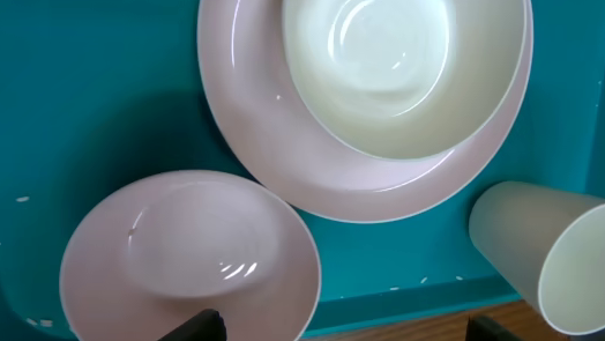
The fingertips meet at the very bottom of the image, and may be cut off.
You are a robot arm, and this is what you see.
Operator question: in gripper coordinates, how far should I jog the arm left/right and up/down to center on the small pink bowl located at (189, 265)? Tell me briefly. Go 8.9 centimeters to the left and 5.8 centimeters down.
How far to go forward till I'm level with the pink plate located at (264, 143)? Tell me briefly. 12.7 centimeters or so.
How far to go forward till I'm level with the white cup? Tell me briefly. 11.2 centimeters or so.
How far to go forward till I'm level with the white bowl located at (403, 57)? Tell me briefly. 15.8 centimeters or so.
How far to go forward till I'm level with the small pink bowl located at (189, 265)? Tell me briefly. 10.5 centimeters or so.
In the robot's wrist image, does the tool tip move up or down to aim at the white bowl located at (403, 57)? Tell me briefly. Move the hand up.
